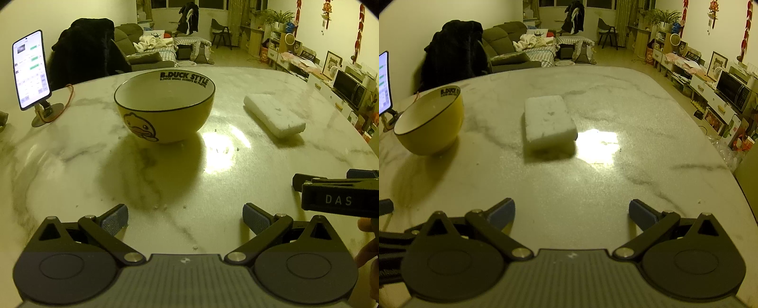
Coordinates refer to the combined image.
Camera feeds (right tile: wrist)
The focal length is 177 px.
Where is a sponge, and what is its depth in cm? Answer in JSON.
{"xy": [548, 121], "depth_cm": 21.5}
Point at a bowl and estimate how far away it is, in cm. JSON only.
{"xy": [430, 122], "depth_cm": 14.5}
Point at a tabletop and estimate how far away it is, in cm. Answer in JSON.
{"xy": [592, 178], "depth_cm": 18.3}
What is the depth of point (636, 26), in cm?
348.4
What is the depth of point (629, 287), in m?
0.040
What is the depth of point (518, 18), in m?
2.621
